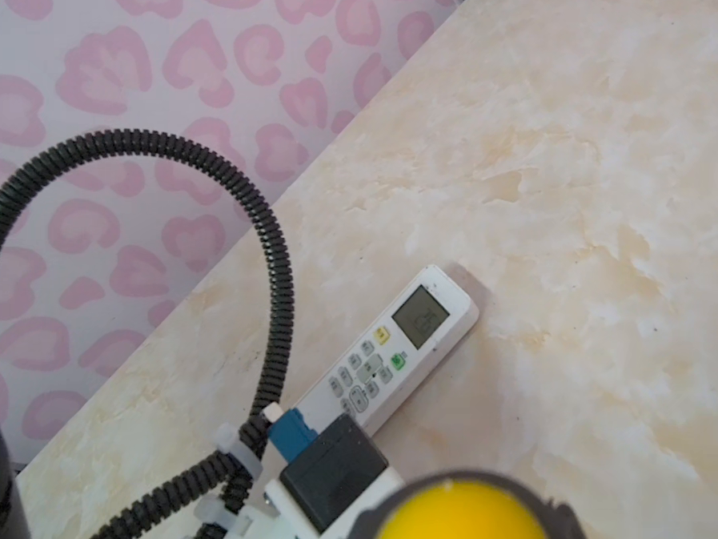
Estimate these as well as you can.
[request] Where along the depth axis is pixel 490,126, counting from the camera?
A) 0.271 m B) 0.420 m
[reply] B)
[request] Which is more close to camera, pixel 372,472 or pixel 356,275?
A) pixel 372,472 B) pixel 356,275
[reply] A)
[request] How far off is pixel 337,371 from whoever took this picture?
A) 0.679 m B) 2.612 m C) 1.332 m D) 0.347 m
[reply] D)
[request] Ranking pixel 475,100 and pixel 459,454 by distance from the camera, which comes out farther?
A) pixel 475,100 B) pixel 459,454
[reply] A)
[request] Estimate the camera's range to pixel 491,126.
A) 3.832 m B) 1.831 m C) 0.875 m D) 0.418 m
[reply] D)
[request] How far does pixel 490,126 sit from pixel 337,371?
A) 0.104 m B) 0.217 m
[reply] B)
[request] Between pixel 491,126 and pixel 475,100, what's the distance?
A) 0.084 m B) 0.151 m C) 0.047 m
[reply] C)
